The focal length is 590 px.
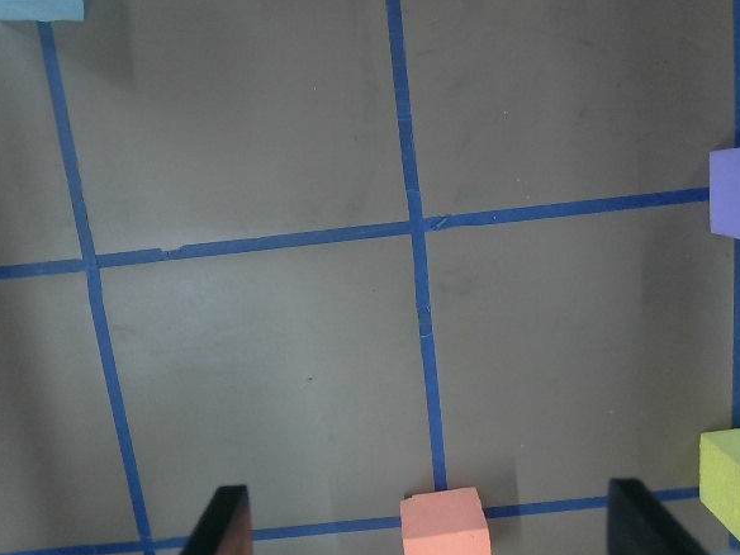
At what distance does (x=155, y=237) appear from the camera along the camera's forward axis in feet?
1.435

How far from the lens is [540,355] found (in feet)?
1.471

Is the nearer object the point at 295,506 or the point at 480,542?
the point at 480,542

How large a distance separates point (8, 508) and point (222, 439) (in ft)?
0.622

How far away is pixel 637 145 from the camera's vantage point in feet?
1.371

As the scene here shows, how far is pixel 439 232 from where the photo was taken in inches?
17.02

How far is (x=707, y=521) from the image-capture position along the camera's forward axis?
1.549 ft

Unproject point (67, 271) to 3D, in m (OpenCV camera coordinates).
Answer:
(-0.226, -0.004, 0.443)

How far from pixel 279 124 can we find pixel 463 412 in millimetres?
257

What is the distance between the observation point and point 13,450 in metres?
0.471

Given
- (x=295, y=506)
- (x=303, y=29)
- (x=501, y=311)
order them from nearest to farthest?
(x=303, y=29), (x=501, y=311), (x=295, y=506)

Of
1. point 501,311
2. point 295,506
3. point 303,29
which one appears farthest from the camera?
point 295,506

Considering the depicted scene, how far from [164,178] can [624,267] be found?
34.4 cm

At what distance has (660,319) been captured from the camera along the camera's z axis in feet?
1.448

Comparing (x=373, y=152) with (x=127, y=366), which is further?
(x=127, y=366)

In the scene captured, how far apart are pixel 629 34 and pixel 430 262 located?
0.209 m

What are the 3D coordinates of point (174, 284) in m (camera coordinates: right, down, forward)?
(-0.147, 0.005, 0.444)

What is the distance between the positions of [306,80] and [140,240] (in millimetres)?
168

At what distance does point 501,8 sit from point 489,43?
24mm

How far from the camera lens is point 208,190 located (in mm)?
430

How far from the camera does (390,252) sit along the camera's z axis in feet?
1.430

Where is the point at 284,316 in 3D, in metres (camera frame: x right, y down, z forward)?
(-0.065, 0.029, 0.446)
